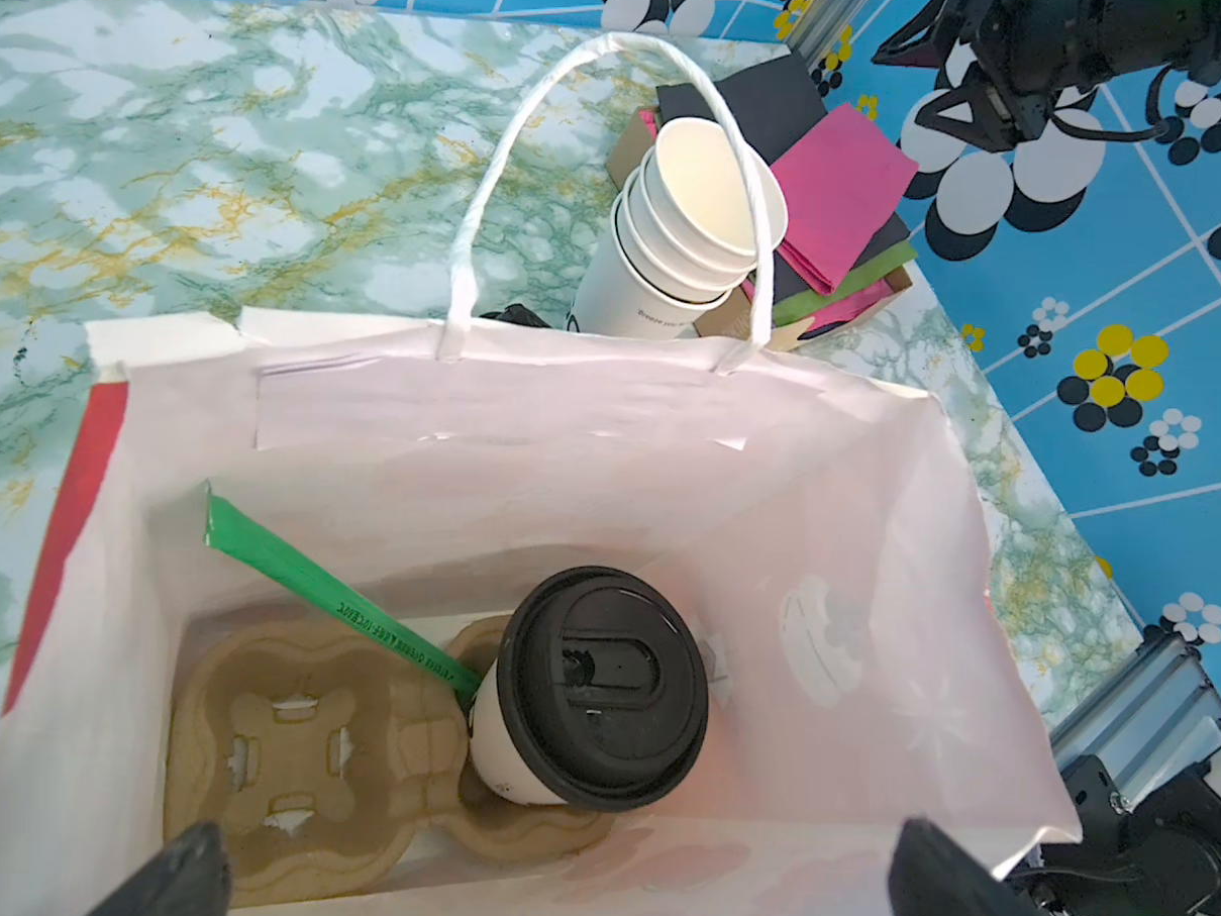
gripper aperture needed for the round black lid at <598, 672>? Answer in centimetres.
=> roughly 8.3 cm
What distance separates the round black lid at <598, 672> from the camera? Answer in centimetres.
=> roughly 25.3 cm
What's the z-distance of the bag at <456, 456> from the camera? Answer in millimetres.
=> roughly 196 mm
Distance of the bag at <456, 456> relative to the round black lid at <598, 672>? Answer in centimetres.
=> roughly 10.4 cm
